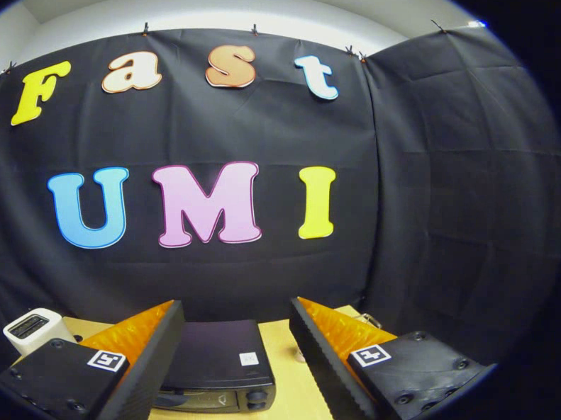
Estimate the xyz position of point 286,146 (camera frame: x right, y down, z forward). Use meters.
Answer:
(0.032, -0.279, 0.866)

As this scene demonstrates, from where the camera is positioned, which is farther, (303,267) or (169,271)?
(303,267)

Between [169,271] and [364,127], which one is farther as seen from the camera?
[364,127]

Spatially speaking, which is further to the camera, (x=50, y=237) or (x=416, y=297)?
(x=416, y=297)

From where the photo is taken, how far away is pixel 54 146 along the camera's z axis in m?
0.531

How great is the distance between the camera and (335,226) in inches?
38.21

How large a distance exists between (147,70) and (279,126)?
1.957ft

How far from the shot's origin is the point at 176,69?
677 mm

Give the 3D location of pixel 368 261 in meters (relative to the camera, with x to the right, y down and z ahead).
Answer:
(0.444, 0.286, 1.070)

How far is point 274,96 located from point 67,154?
855 mm

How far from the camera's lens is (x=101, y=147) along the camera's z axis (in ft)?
2.018

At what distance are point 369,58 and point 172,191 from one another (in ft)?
4.406

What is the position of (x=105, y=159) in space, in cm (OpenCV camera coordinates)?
(-60.0, -21.2, 62.5)

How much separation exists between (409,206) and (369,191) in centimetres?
20.9

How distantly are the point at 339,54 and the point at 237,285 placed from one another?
139.7 centimetres

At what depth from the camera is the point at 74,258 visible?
23.34 inches

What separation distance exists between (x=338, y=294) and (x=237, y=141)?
0.886m

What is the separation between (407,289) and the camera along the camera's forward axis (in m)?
0.891

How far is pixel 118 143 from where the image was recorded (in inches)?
25.18

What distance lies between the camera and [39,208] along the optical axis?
1.707 ft

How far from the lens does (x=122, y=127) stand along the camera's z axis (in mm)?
637
